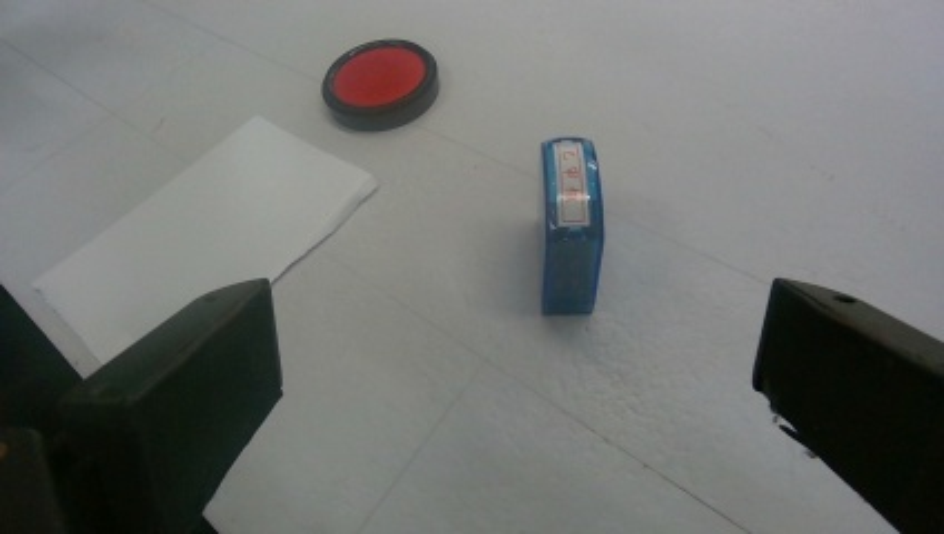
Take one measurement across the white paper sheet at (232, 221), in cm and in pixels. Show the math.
True span ≈ 14.6 cm
Edge pixels: (80, 335), (323, 154)
Apparent span = √((323 − 80)² + (335 − 154)²) = 303 px
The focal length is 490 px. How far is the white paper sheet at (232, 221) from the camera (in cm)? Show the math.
Distance from the camera = focal length × true span / apparent span = 490 × 14.6 / 303 = 23.6 cm
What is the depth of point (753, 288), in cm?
19.8
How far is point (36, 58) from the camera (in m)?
0.363
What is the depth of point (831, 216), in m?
0.211
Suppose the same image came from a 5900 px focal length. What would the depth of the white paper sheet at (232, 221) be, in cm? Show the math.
Distance from the camera = focal length × true span / apparent span = 5900 × 14.6 / 303 = 284.3 cm
